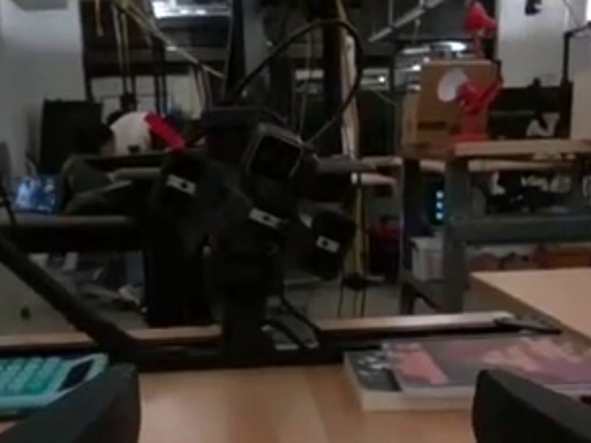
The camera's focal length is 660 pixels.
### Say which is nearer to the lens: pixel x=545, y=108 or pixel x=230, y=149.
pixel x=230, y=149

### Say the depth of pixel x=504, y=104.
about 2.83 m

### What's the z-distance of pixel x=110, y=19 from the camera?
about 5.51 m

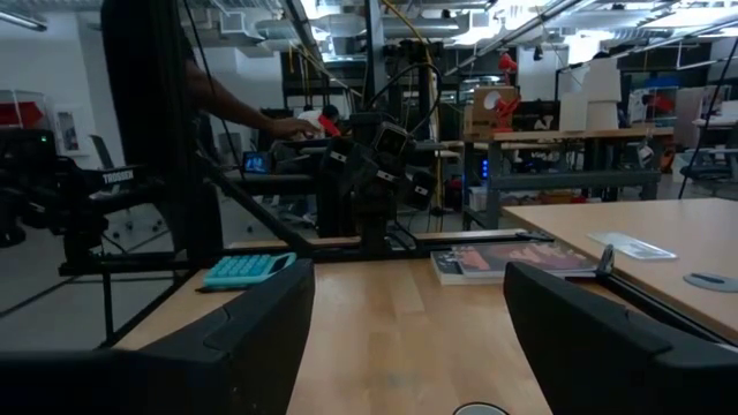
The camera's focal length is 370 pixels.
### Say which is nearer to the lens: pixel x=590, y=127 or pixel x=602, y=363.
pixel x=602, y=363

### Say the depth of pixel x=301, y=54.
about 5.25 m

### What's the z-distance of pixel x=119, y=345 from the camera?
about 0.49 m

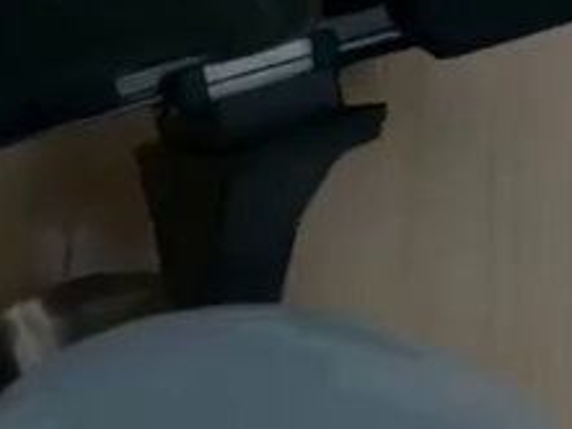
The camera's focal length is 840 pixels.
### Say the depth of pixel x=506, y=262.
about 0.22 m

### What's the z-distance of pixel x=511, y=130 from the camera?
about 0.22 m

